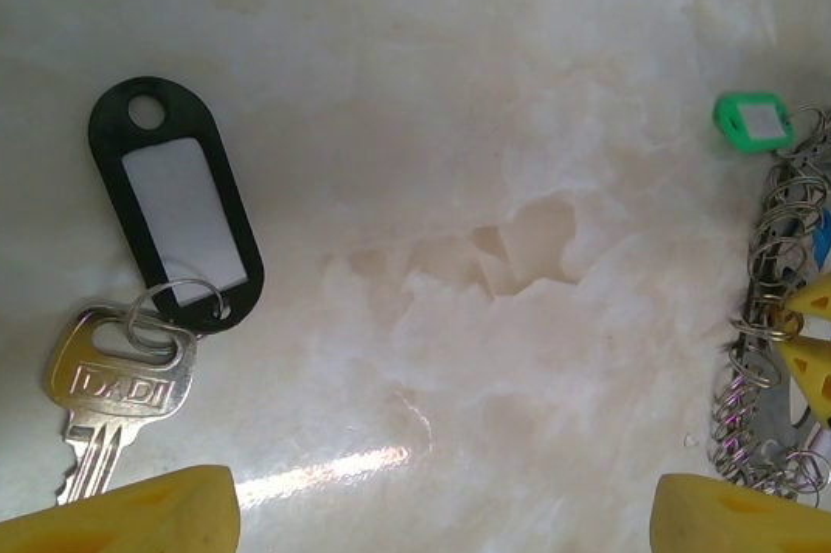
- Along the camera axes (x right, y down, z forward), how far is the key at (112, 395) from the camera in each direction? Give signed values in centimeters.
= (-6.2, 2.2, 11.4)
- Starting at the gripper's fingertips, how far do you go along each camera axis (x right, y down, z forward) to get to the green tag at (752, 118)? Answer in centimeters as x, y, z.
= (11.4, -9.3, 13.0)
